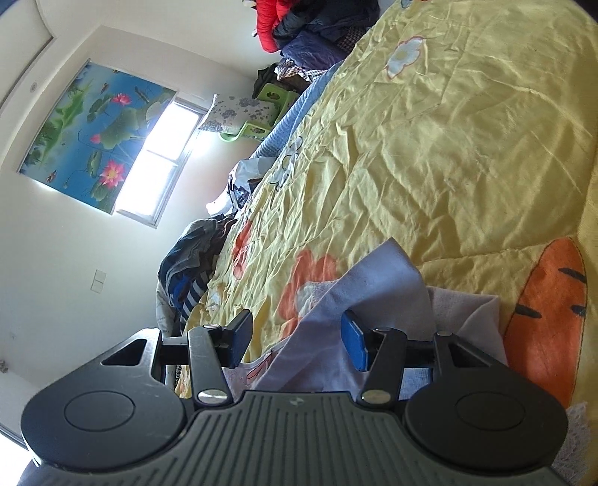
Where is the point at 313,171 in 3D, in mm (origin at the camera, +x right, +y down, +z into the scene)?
(23, -101, 348)

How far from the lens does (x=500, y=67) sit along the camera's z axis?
0.372ft

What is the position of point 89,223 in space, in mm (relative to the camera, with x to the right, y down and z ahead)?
(-1618, -207, 1748)

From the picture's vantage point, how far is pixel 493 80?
119 millimetres

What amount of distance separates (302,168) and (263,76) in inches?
86.35

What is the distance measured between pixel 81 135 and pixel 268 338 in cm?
250.3

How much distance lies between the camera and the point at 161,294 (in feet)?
3.803

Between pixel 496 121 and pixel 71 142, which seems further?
pixel 71 142

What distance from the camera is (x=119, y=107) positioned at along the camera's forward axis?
1824mm

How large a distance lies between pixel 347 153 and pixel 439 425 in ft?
0.897

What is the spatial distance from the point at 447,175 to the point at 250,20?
7.635ft

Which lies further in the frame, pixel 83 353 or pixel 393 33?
pixel 83 353

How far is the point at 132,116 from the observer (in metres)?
1.884

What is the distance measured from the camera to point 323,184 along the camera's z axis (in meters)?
0.307

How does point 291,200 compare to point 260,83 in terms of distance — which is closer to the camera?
point 291,200

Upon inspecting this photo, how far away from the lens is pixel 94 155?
1.752 m

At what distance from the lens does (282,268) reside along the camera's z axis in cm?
30.7

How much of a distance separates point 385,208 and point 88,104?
2.720 meters

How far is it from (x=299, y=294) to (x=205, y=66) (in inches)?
108.60

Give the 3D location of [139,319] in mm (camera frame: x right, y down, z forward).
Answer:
(-1227, 546, 1899)

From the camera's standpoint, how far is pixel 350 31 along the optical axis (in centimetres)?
90.8

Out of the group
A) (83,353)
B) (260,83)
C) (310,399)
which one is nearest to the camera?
(310,399)

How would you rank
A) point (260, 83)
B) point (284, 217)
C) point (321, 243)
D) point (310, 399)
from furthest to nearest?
point (260, 83)
point (284, 217)
point (321, 243)
point (310, 399)
